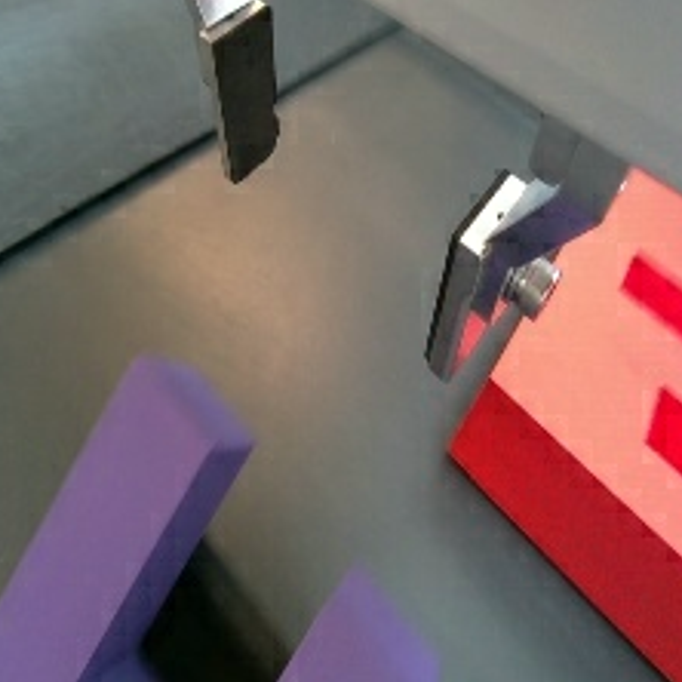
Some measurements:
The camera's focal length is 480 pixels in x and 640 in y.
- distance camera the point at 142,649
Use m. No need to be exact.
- Roughly 0.18 m.
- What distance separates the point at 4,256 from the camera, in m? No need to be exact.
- Roughly 0.24 m.
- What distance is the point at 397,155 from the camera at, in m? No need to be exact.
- Roughly 0.37 m.
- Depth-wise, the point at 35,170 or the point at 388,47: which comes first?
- The point at 35,170.
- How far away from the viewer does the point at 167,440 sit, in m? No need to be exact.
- Roughly 0.12 m.
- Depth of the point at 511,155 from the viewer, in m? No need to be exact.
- Roughly 0.40 m.
